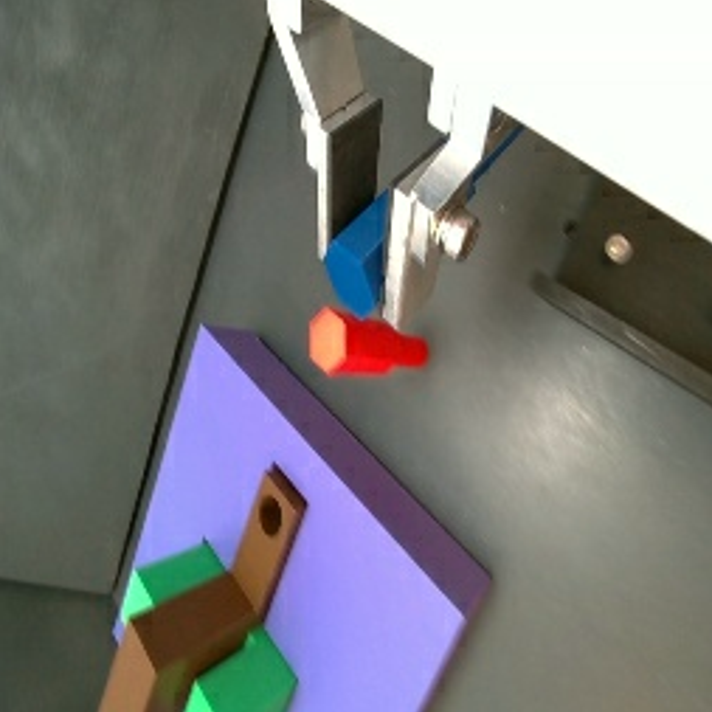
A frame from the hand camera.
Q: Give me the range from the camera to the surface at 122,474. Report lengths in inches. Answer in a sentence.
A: That's 17.1 inches.
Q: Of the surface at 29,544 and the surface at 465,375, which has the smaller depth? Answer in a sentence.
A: It looks like the surface at 465,375 is nearer.
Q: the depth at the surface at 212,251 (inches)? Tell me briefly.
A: Roughly 15.8 inches.
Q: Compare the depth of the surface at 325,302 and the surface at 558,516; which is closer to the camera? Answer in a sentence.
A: The surface at 558,516 is the nearer one.
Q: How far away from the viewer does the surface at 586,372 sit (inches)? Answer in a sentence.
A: The surface at 586,372 sits about 9.4 inches away.
